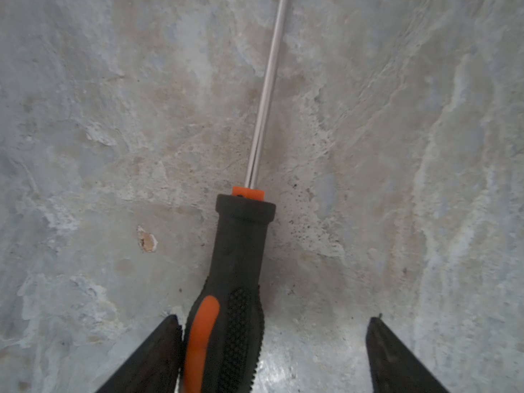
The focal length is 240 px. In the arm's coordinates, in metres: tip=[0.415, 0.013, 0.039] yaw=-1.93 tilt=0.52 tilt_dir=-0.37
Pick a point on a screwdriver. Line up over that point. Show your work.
Screwdriver: at (240, 260)
Going straight down, the gripper lands at: (290, 299)
Offset right in the picture ≈ -0.020 m
Offset up in the picture ≈ 0.023 m
Picture right, in the arm's axes = (cos(yaw), sin(yaw)) = (cos(-1.93), sin(-1.93)) = (-0.352, -0.936)
Picture up, in the arm's axes = (-sin(yaw), cos(yaw)) = (0.936, -0.352)
Move = offset right × picture right + offset up × picture up = -0.020 × (-0.352, -0.936) + 0.023 × (0.936, -0.352) = (0.029, 0.011) m
Target = tip + move = (0.415, 0.013) + (0.029, 0.011) = (0.444, 0.024) m
Distance to move = √(0.029² + 0.011²) = 0.031 m
Lined up to begin with (within 0.02 m)? 0.031 ≥ 0.02, so no
